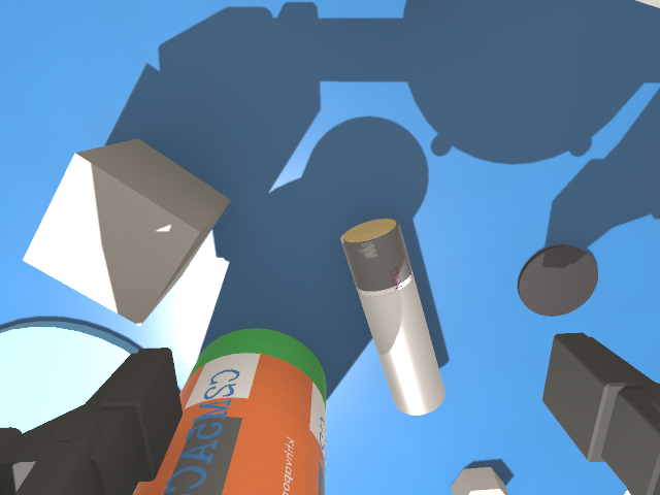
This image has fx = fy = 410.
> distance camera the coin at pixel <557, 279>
Roughly 13.7 centimeters from the viewpoint.
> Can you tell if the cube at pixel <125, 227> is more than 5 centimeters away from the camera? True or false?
True.
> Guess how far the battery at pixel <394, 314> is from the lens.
About 12.3 centimeters from the camera.
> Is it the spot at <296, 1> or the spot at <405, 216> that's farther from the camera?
the spot at <405, 216>
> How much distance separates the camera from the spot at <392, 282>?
It's 12.0 centimeters away.
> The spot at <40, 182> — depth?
It's 12.8 centimeters away.
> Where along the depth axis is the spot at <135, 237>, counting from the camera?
Estimated at 10.0 centimeters.
